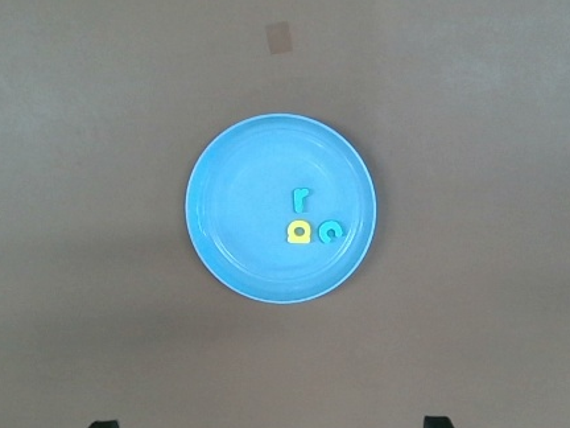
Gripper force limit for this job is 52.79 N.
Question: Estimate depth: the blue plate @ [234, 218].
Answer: 55.0 cm.

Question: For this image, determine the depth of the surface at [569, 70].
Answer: 51.3 cm.

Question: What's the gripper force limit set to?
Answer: The gripper force limit is 52.79 N.

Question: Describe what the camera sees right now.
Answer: A round plate holding three small plastic letters sits on a plain brownish surface, with dark gripper tips just showing at the bottom edge.

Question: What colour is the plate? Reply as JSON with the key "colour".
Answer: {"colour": "blue"}

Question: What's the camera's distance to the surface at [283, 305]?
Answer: 56.7 cm.

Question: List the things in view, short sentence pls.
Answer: There's a plate, three small letter shapes, a small patch on the surface and two dark gripper tips.

